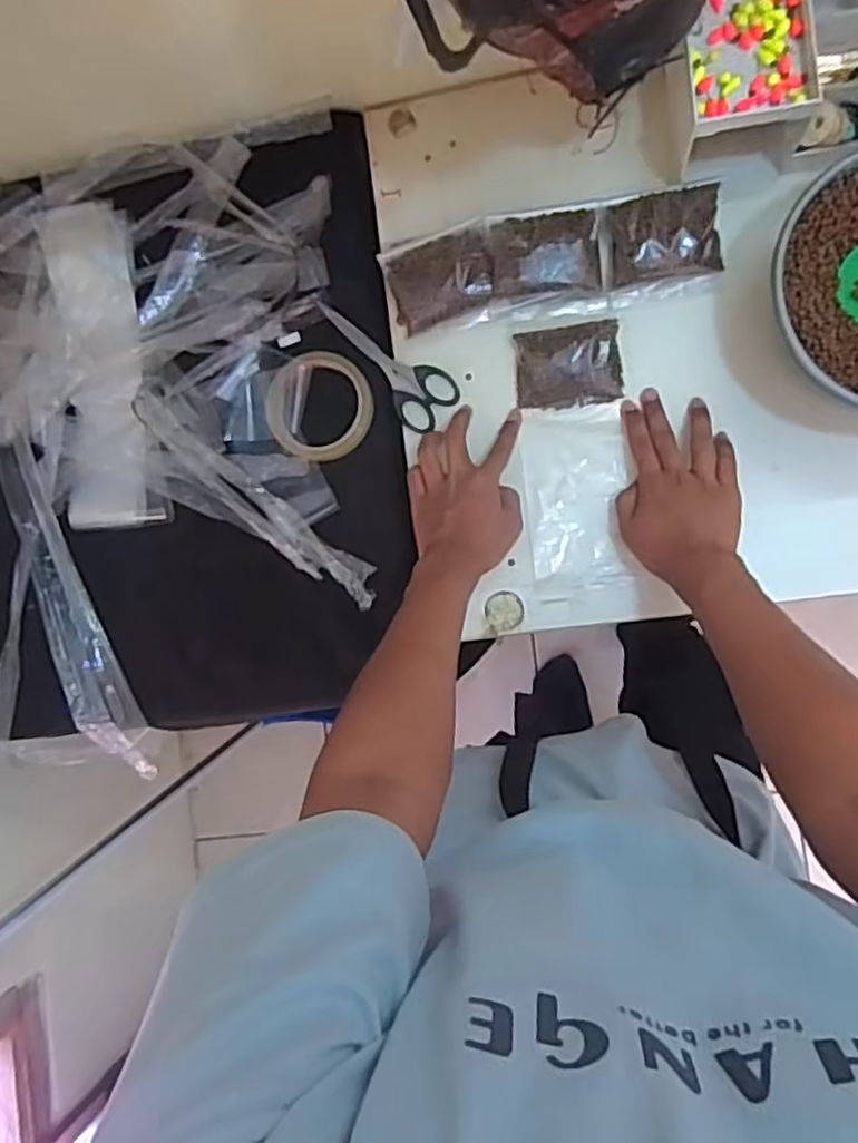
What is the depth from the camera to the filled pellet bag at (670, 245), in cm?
64.7
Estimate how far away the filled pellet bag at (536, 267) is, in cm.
66.0
